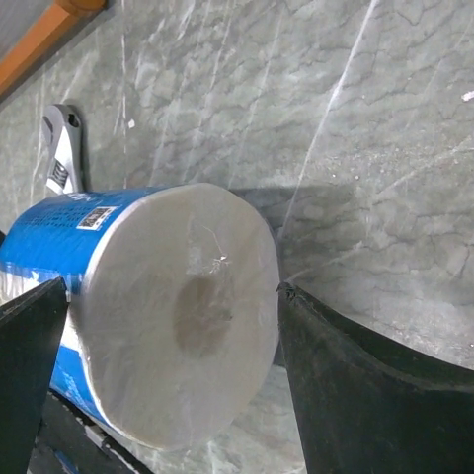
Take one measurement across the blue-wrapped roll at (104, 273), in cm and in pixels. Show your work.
True size: about 14.0 cm
Edge pixels: (15, 221), (268, 369)
Apparent size = sqrt((268 - 15)^2 + (369 - 221)^2) = 293 px
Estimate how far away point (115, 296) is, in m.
0.149
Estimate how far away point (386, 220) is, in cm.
17.3
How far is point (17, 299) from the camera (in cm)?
12.1
